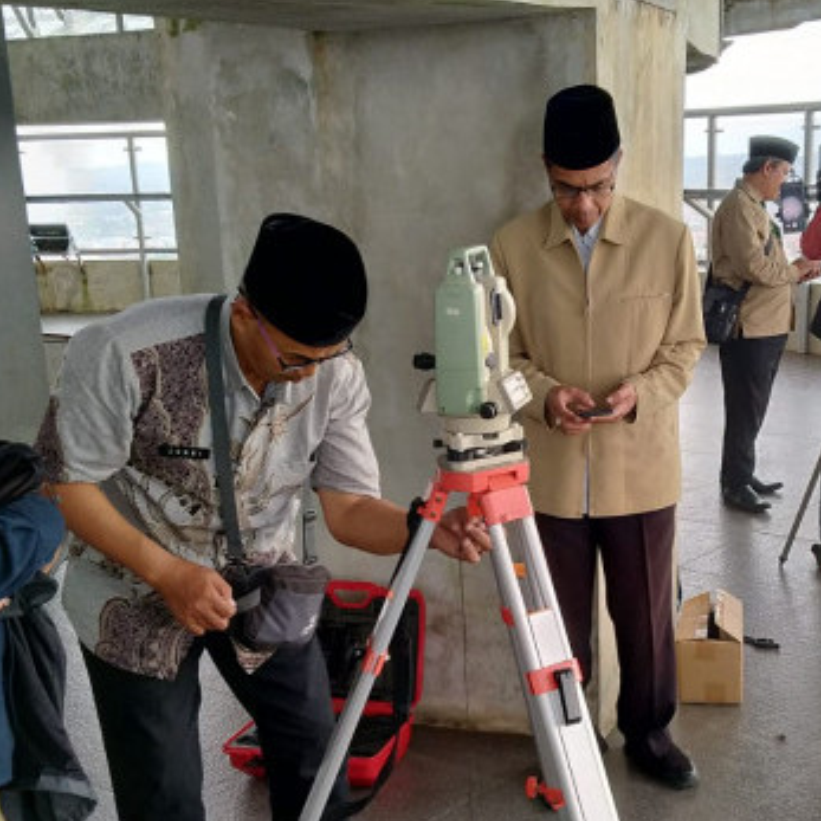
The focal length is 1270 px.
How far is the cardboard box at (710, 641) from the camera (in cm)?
437.1
